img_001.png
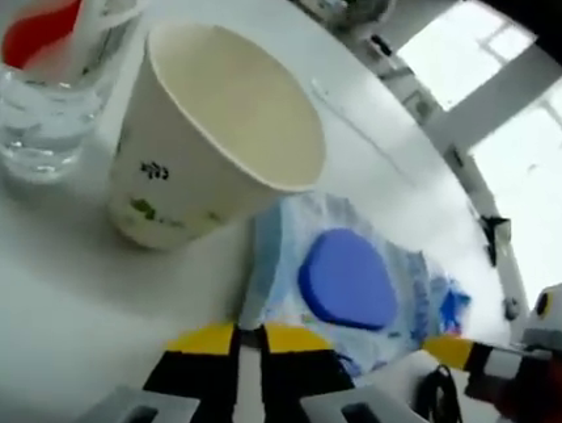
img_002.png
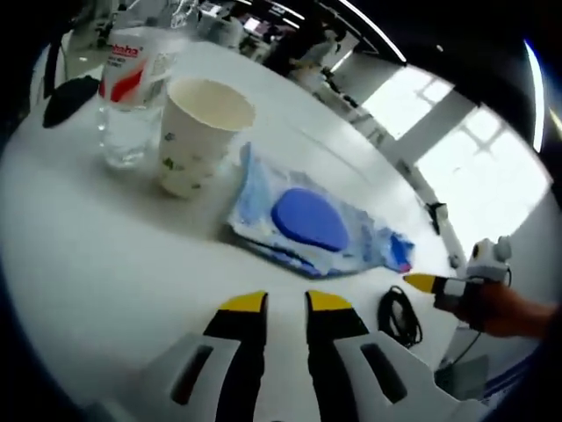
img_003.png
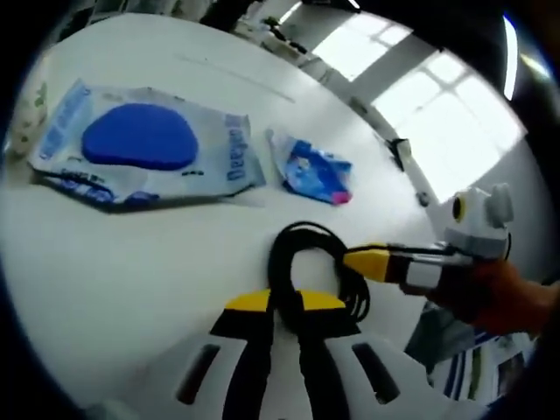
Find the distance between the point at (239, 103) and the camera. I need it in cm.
24.1
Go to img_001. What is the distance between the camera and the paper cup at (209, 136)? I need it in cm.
5.5
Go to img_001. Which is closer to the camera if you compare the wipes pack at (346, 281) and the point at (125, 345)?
point at (125, 345)
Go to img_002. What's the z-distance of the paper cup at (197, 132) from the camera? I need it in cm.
8.6
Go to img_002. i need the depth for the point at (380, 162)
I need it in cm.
86.6
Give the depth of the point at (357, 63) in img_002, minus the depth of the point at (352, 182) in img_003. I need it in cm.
399.3
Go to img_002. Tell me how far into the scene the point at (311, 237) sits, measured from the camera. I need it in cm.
19.3
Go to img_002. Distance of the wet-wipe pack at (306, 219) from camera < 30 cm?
yes
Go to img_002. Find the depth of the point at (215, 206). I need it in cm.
15.7
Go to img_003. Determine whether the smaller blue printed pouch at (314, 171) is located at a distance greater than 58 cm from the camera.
no
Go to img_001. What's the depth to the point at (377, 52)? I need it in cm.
290.7
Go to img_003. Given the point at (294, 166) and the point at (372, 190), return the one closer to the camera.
point at (294, 166)
